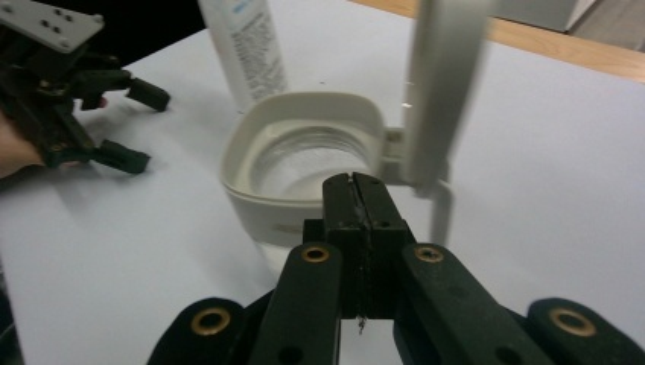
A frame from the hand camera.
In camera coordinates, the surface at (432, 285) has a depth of 62 mm.
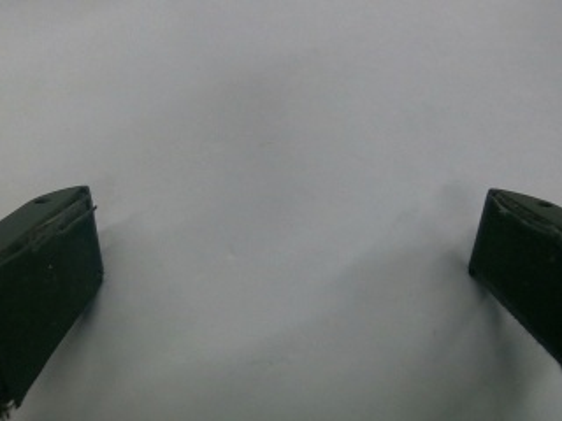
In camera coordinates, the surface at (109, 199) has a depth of 103 mm.
